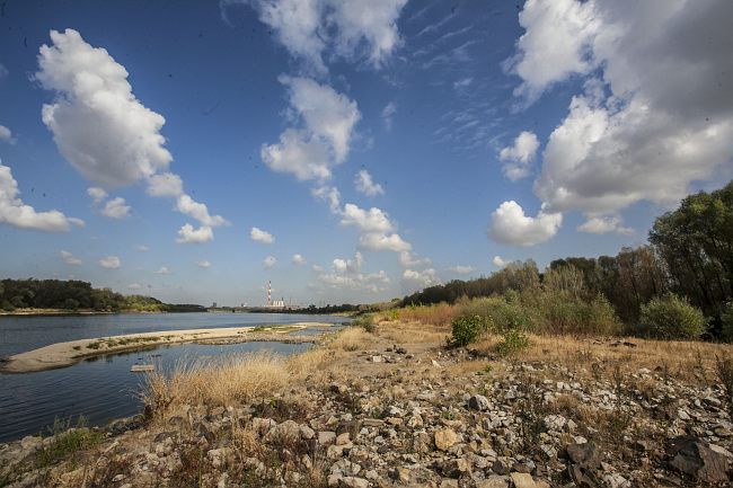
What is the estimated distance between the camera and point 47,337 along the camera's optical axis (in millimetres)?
39031

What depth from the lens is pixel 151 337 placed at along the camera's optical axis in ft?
125

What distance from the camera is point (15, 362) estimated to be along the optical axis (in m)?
23.3

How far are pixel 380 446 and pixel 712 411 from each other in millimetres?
6316

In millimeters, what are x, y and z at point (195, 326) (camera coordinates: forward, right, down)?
(66625, -30221, 14562)

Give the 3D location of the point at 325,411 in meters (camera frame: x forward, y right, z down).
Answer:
(9.09, -0.99, 4.06)

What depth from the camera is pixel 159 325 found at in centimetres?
6756

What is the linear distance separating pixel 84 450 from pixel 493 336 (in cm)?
1692

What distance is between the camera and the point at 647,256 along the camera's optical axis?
122 feet

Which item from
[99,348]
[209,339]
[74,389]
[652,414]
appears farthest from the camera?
[209,339]

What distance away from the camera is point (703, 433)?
624cm

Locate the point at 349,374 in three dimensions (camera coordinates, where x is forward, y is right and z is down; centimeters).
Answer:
(1384, -64, 481)

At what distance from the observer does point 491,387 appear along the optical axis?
9625 mm

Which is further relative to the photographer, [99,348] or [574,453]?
[99,348]

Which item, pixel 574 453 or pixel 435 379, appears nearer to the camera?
pixel 574 453

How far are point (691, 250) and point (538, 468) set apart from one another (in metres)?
35.2

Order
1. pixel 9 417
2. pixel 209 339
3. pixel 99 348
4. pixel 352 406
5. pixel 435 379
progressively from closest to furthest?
pixel 352 406 < pixel 435 379 < pixel 9 417 < pixel 99 348 < pixel 209 339

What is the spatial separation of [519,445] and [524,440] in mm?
140

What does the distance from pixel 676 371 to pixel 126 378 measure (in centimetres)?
2365

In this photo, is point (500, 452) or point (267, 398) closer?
point (500, 452)

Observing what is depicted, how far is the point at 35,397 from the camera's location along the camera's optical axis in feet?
53.5

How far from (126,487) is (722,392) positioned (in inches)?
448

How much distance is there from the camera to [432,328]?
122ft
